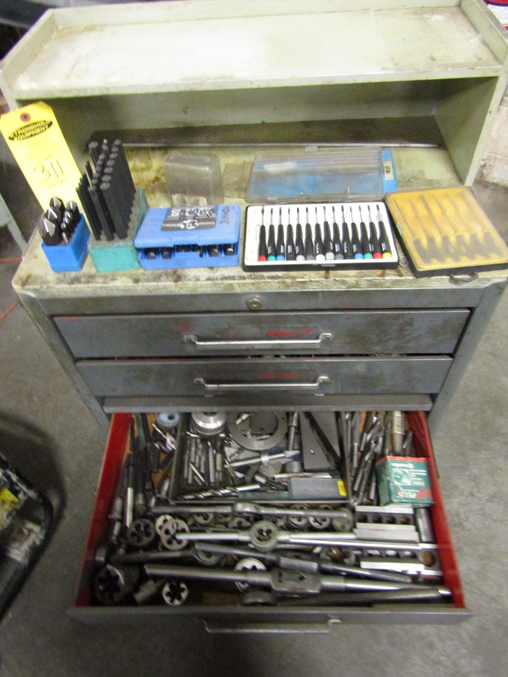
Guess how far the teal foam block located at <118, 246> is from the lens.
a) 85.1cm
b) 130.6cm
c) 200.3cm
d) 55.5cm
a)
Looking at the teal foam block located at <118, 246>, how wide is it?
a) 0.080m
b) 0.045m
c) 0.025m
a)
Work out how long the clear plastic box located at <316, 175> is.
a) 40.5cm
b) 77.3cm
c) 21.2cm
c)
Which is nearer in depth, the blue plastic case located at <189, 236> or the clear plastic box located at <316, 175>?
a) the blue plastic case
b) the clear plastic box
a)
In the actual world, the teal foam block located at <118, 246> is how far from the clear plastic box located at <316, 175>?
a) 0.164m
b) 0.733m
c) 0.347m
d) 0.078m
c)
